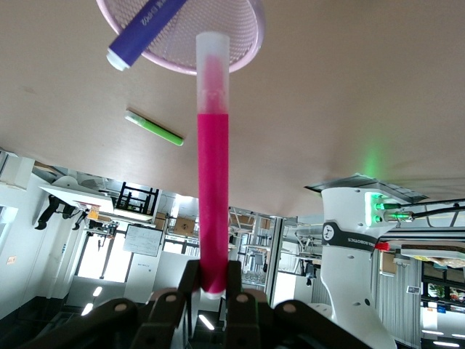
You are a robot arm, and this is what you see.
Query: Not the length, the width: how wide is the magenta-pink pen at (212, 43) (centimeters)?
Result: 1.4 cm.
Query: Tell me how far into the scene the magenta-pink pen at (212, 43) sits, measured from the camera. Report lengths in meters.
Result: 0.121 m.
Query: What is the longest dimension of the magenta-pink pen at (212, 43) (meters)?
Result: 0.126 m.
